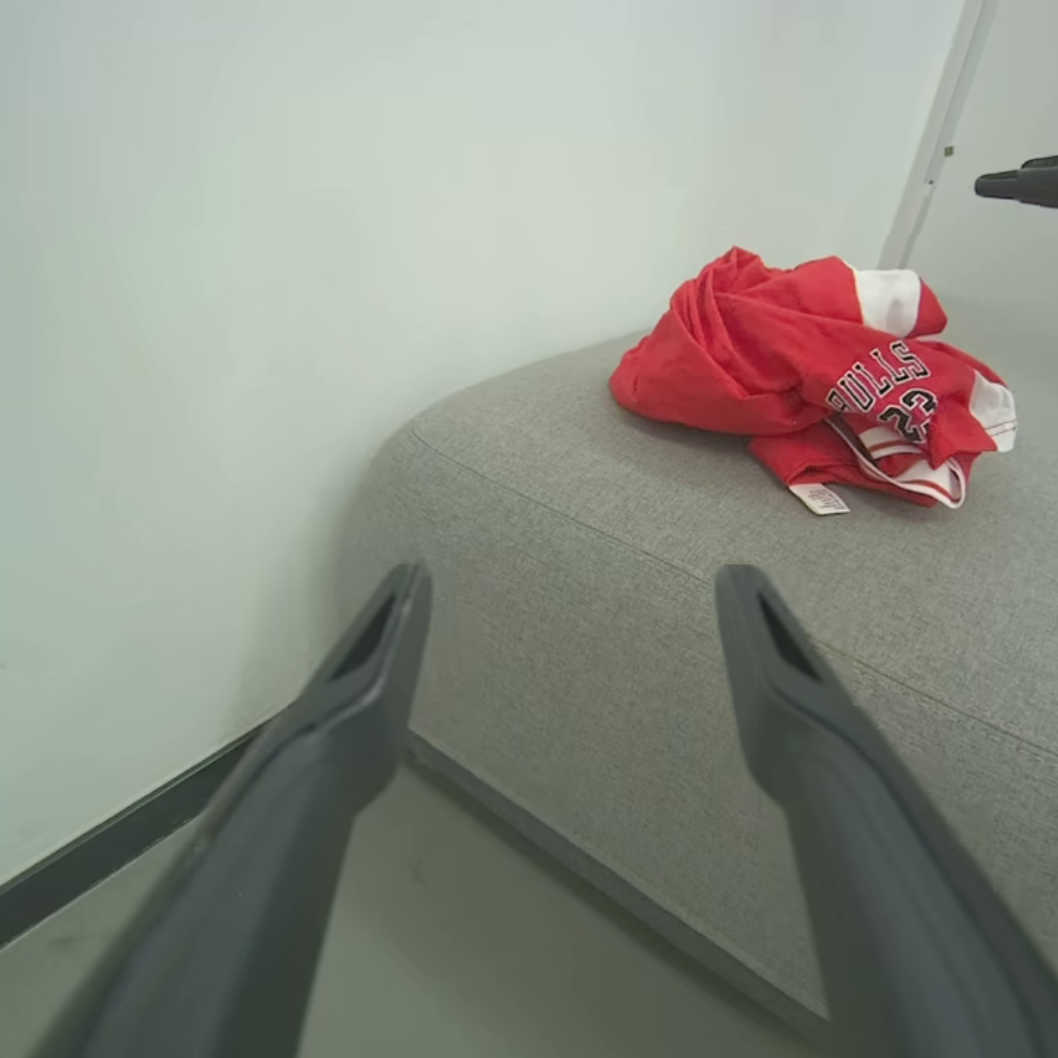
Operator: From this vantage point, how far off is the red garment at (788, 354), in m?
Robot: 0.410 metres.
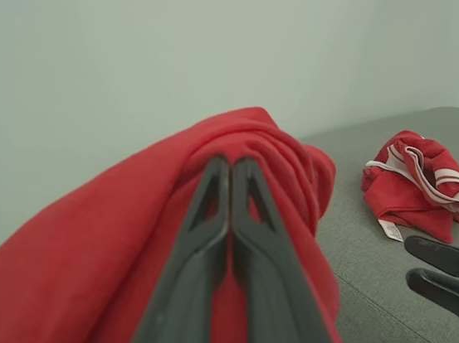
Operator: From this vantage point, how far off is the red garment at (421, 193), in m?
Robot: 0.528 metres.
